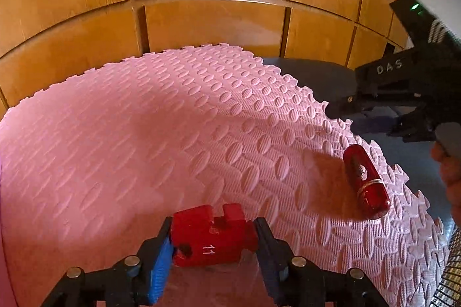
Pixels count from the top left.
### I'm curious, is the red puzzle-shaped block at <212, 241> narrower than 4 inches?
yes

### Which is it in the photo: is the glossy red cylinder to the left or to the right of the red puzzle-shaped block at <212, 241>?
right

### Toward the red puzzle-shaped block at <212, 241>, does the glossy red cylinder need to move up or down in the image?
down

